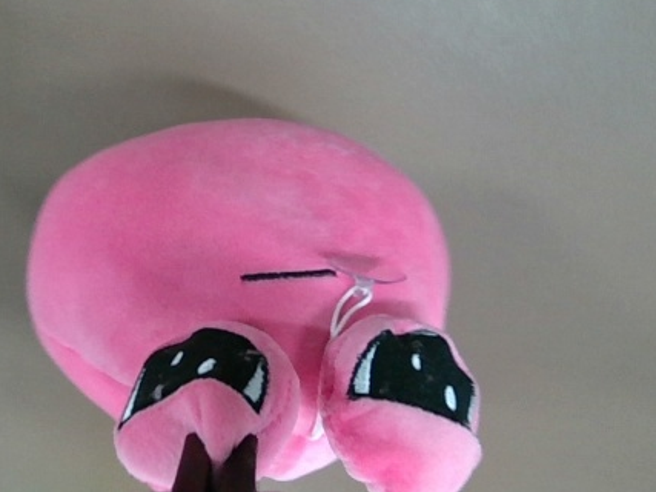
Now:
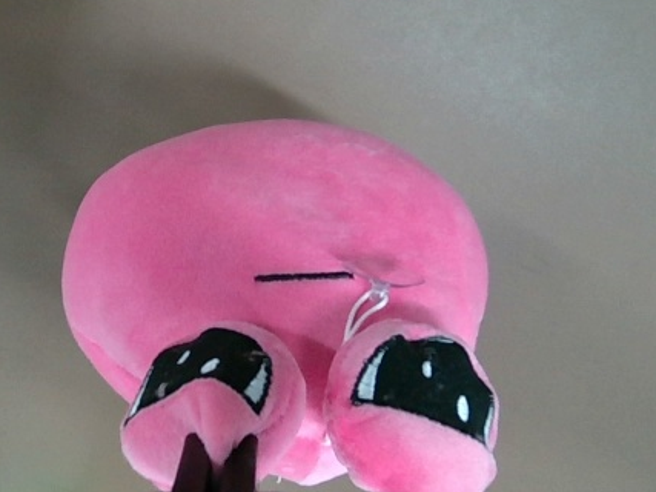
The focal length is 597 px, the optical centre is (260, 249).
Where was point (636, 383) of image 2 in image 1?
[652, 318]
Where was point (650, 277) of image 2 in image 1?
[648, 198]
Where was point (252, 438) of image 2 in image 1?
on the gripper
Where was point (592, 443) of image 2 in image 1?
[614, 390]
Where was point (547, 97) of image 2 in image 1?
[496, 16]
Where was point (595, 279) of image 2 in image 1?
[586, 210]
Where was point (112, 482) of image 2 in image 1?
out of view
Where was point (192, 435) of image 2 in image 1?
on the gripper
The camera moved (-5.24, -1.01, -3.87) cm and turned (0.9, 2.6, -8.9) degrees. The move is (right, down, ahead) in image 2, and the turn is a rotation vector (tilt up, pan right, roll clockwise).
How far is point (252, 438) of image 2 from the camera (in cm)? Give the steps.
Match in image 1: it moves with the camera, so can't triangulate
Depth: about 15.4 cm
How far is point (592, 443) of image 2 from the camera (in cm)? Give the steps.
Match in image 1: (614, 390)
Lens distortion: small
With the camera's turn undone = (614, 390) rotated by (-0.9, -2.6, 8.9) degrees = (554, 446)
Disparity in x = 554 - 592 = -38 px
Pixels from centre = 554 - 260 = 294 px
Depth = (focal length * move right - pixels from centre * move ahead) / disparity = (597 * (-5.24) - 294 * (-3.87)) / (-38) = (-3128.28 - (-1137.78)) / (-38) = -1990.5 / (-38) = 52.4 cm
